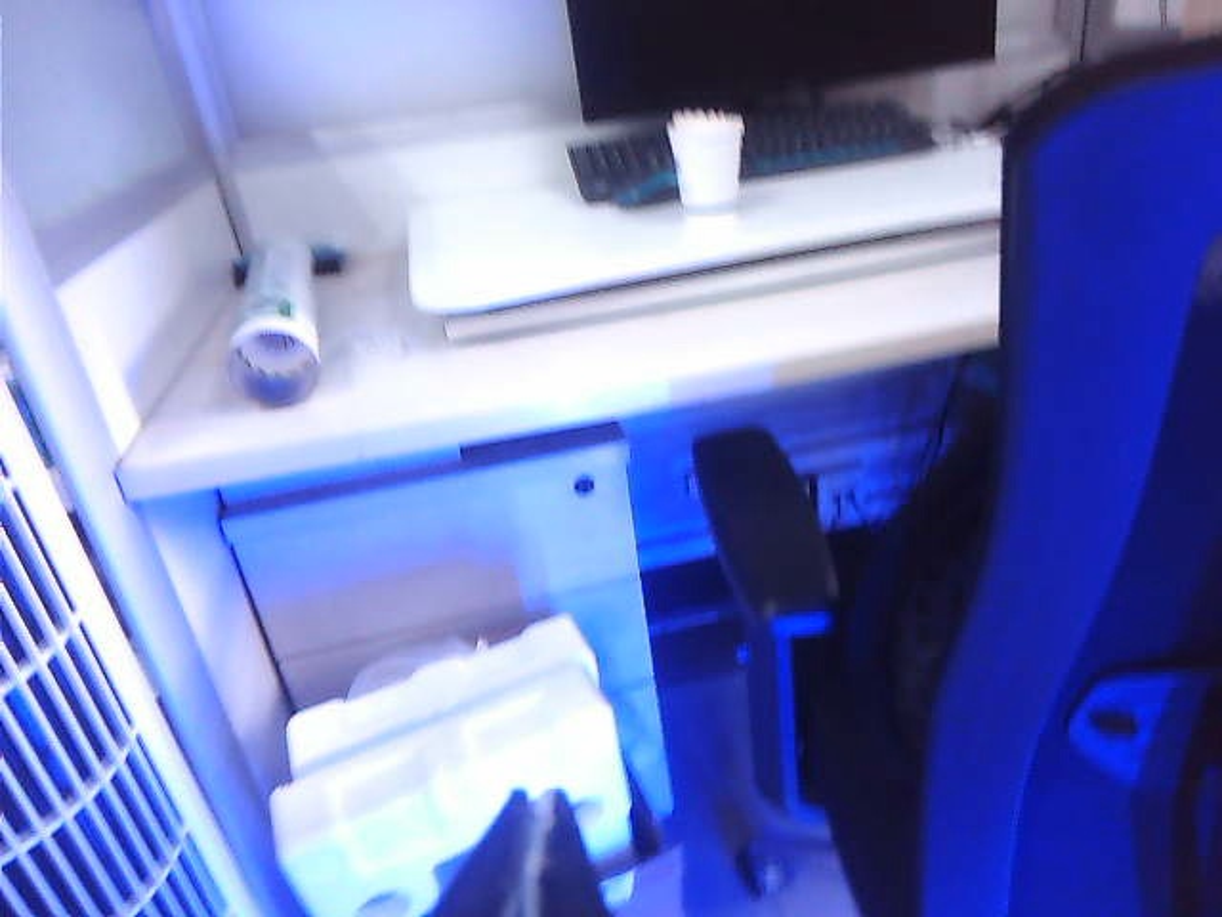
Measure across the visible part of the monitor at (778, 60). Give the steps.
True size ≈ 51.3 cm
Edges: (575, 60), (969, 60)
Apparent size = 969 - 575 = 394 px
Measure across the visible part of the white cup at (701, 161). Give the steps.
True size ≈ 6.7 cm
Edges: (674, 161), (739, 161)
Apparent size = 739 - 674 = 65 px
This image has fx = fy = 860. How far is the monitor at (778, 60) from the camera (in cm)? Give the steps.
Depth = focal length × true size / apparent size = 860 × 51.3 / 394 = 112.0 cm
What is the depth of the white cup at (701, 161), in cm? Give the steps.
Depth = focal length × true size / apparent size = 860 × 6.7 / 65 = 88.6 cm
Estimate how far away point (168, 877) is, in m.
0.439
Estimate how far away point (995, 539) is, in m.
0.353
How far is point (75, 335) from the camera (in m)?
0.615
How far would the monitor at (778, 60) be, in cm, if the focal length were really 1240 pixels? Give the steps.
Depth = focal length × true size / apparent size = 1240 × 51.3 / 394 = 161.5 cm
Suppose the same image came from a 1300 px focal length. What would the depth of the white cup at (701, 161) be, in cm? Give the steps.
Depth = focal length × true size / apparent size = 1300 × 6.7 / 65 = 134.0 cm
